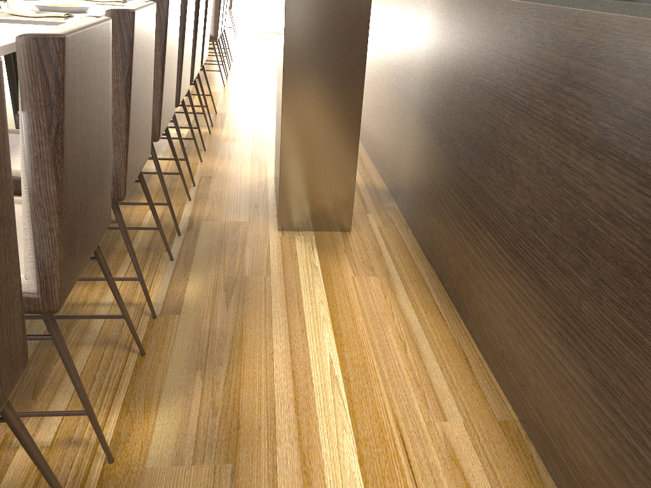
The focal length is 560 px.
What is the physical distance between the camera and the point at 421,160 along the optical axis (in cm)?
235

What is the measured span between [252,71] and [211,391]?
4929mm

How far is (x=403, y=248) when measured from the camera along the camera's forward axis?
2319 millimetres

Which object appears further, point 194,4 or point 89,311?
point 194,4

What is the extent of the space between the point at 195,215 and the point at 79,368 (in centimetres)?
106

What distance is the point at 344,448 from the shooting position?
1.33 metres

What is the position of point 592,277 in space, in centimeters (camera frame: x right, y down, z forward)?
(54, 12, 114)

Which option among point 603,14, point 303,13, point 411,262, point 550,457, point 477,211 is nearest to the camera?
point 603,14

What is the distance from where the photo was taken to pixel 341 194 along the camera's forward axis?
2.35 metres

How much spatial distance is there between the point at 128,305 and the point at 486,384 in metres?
1.12

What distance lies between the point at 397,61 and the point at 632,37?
1.81 metres

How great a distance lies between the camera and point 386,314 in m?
1.86

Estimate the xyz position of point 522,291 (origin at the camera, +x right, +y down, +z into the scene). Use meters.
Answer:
(0.50, 0.18, 1.44)

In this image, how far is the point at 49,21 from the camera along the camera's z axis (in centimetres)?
234

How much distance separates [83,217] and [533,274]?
1.04 meters

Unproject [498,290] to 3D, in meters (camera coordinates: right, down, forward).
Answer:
(0.49, 0.20, 1.58)

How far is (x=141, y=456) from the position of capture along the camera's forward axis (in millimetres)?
1268

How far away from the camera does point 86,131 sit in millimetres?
1101

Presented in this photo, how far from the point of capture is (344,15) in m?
2.06

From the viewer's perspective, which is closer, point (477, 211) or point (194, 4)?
point (477, 211)

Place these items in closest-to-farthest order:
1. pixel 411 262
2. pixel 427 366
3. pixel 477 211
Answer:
pixel 427 366
pixel 477 211
pixel 411 262

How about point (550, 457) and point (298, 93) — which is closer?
point (550, 457)

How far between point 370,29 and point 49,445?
9.55 feet
